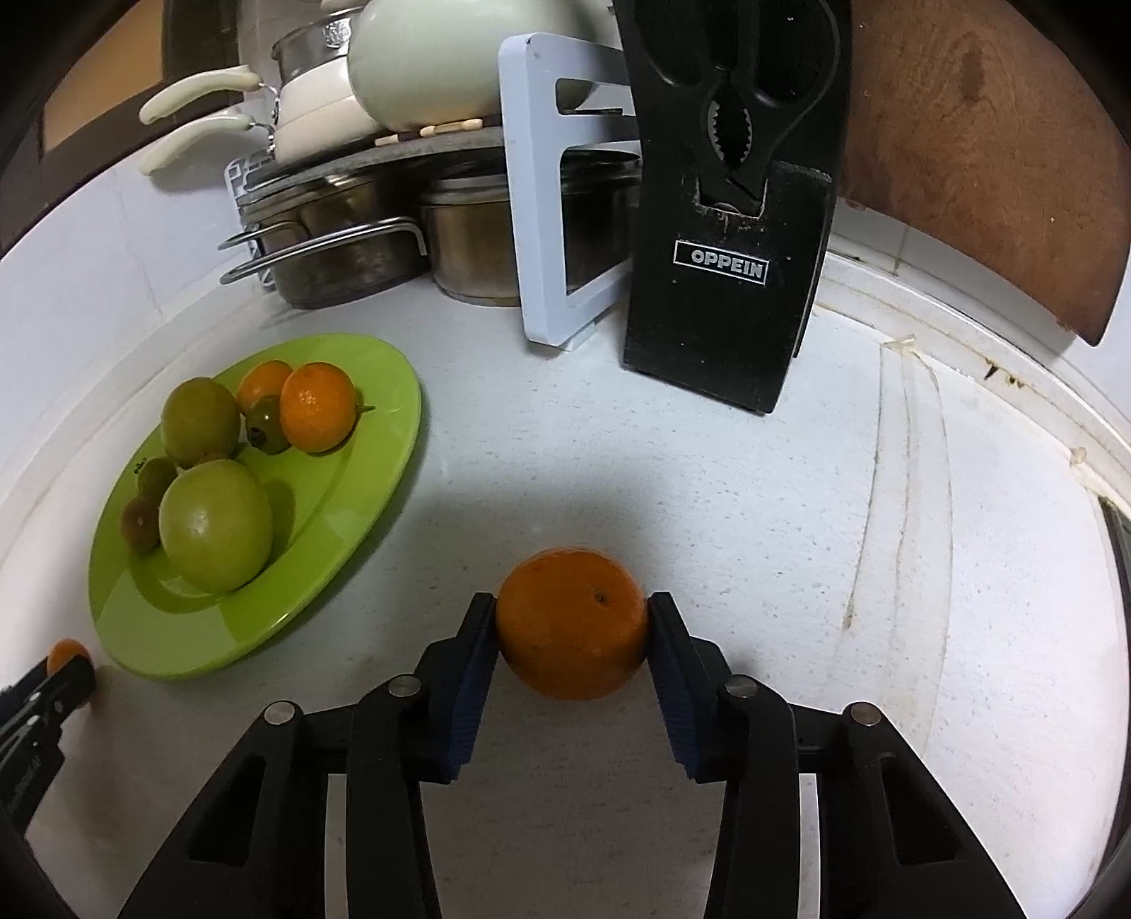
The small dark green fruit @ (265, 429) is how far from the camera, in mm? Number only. 167
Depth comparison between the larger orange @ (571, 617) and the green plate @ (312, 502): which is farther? green plate
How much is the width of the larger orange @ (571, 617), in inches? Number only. 1.5
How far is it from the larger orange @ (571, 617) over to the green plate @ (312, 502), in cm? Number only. 12.8
